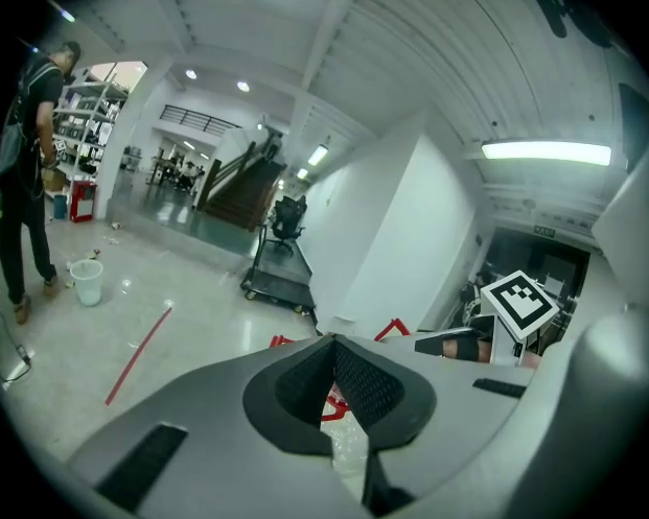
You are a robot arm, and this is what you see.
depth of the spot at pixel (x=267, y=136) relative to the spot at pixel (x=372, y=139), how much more about 3.67 m
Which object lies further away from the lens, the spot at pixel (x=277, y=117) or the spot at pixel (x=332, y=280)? the spot at pixel (x=277, y=117)
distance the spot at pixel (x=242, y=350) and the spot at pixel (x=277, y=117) about 9.13 m
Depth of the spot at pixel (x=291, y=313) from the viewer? about 1.89 m
